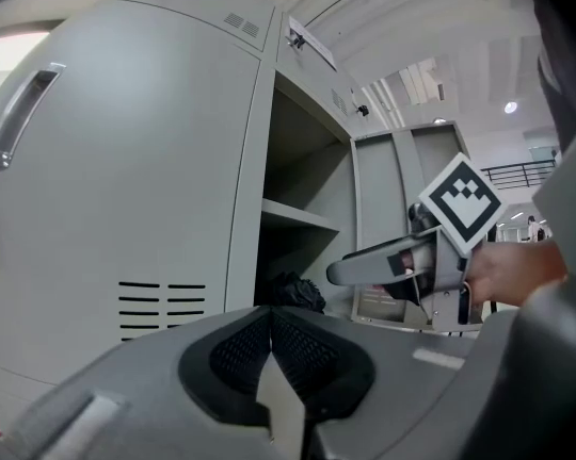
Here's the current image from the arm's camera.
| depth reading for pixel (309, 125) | 33.6 cm. |
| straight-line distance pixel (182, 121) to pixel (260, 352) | 19.6 cm. |
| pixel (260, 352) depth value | 9.0 cm. |
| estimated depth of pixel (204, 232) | 12.2 cm. |
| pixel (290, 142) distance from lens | 41.7 cm. |
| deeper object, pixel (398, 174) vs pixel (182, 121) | Pixel (398, 174). |
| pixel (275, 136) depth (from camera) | 39.4 cm. |
